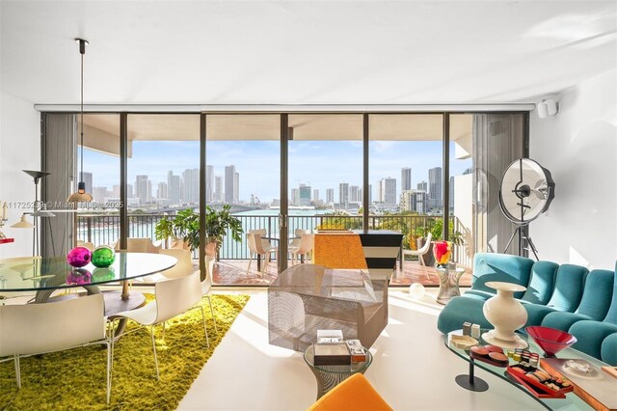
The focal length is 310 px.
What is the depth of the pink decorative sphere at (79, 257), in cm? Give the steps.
Opposite edges: (66, 256), (91, 256)
Real span ≈ 21.4 cm
Span in pixels = 91 - 66 = 25 px
Distance = focal length · real span / span in pixels = 310 · 21.4 / 25 = 265.4 cm
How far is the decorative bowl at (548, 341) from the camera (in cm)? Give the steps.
Opposite edges: (532, 339), (576, 339)
Real span ≈ 28.3 cm
Span in pixels = 576 - 532 = 44 px
Distance = focal length · real span / span in pixels = 310 · 28.3 / 44 = 199.4 cm
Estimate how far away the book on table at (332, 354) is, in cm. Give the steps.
Opposite edges: (313, 354), (350, 353)
Real span ≈ 22.0 cm
Span in pixels = √((350 - 313)² + (354 - 353)²) = 37 px
Distance = focal length · real span / span in pixels = 310 · 22.0 / 37 = 184.3 cm
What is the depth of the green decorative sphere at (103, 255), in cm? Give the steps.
Opposite edges: (91, 257), (115, 257)
Real span ≈ 21.3 cm
Span in pixels = 115 - 91 = 24 px
Distance = focal length · real span / span in pixels = 310 · 21.3 / 24 = 275.1 cm
